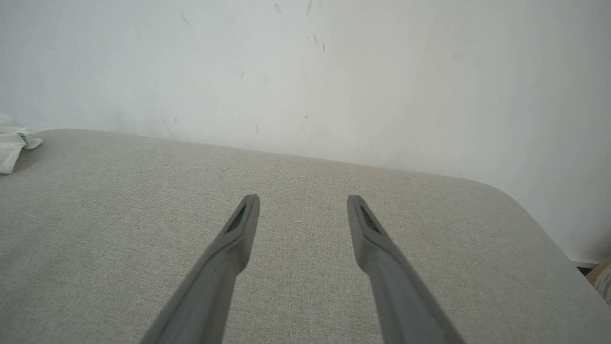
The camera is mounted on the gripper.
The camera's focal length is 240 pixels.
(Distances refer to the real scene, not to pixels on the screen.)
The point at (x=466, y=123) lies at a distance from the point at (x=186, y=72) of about 0.641 metres.
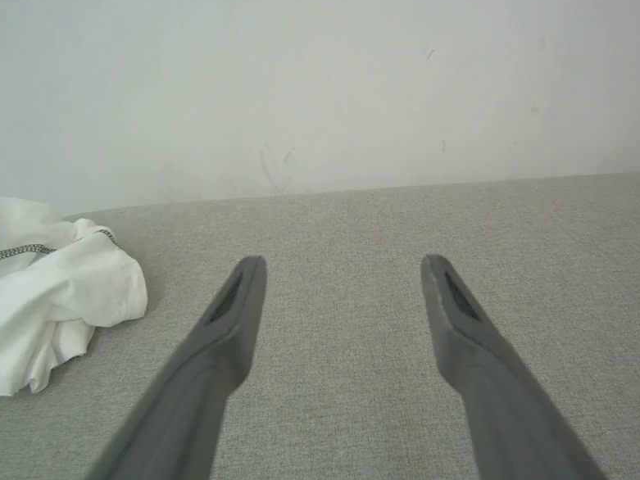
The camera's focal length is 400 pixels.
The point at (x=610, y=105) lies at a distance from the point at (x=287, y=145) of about 0.460 metres.
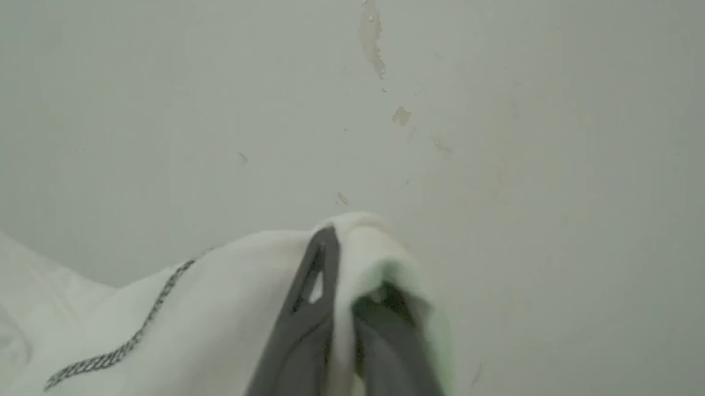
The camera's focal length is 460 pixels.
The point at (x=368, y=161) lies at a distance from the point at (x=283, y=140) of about 0.093 metres.
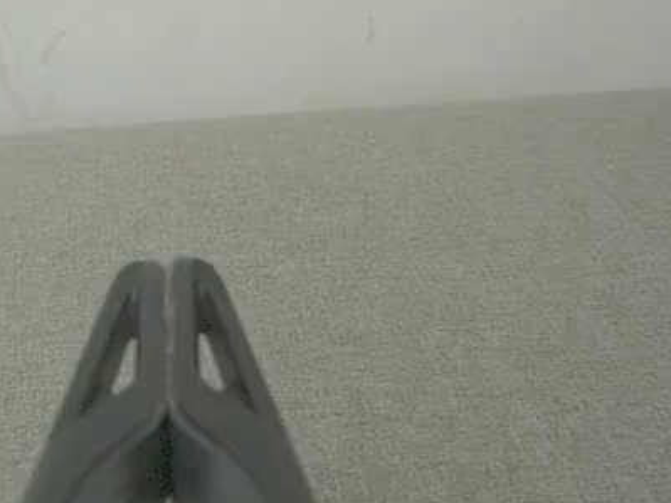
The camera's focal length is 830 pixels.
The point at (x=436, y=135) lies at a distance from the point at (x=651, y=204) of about 0.105 metres.
